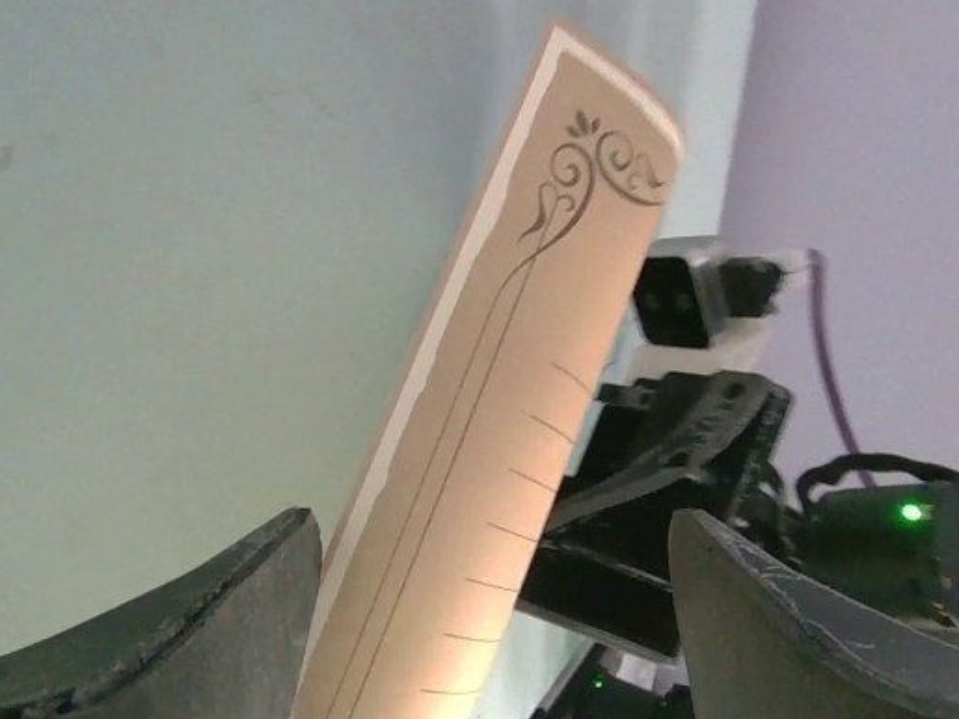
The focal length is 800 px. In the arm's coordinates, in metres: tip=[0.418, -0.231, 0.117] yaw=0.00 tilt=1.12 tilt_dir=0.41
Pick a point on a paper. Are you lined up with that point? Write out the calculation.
Paper: pixel (432, 548)
Going straight down, the gripper lands at: (103, 408)
Offset right in the image: about 0.009 m
Offset up in the image: about -0.017 m
Image right, in the arm's axes = (cos(yaw), sin(yaw)) = (cos(0.00), sin(0.00)) = (1.000, 0.000)
Image up, in the arm's axes = (-sin(yaw), cos(yaw)) = (0.000, 1.000)
Move = offset right * image right + offset up * image up = 0.009 * (1.000, 0.000) + (-0.017) * (0.000, 1.000) = (0.009, -0.017) m
Goal = tip + move = (0.418, -0.231) + (0.009, -0.017) = (0.427, -0.248) m
Distance to move = sqrt(0.009^2 + (-0.017)^2) = 0.019 m
Lined up (within 0.02 m)? 0.019 < 0.02, so yes
